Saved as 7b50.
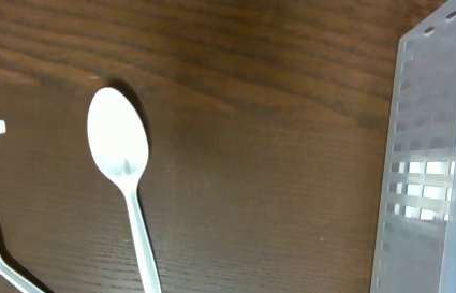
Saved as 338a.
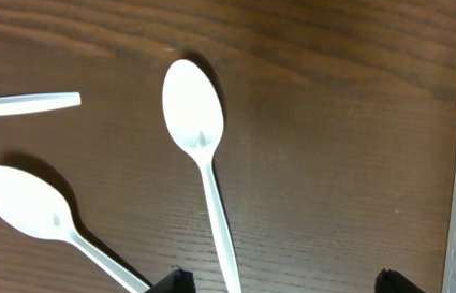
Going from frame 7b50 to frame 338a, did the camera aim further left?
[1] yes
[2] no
1
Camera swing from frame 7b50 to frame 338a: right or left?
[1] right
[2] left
2
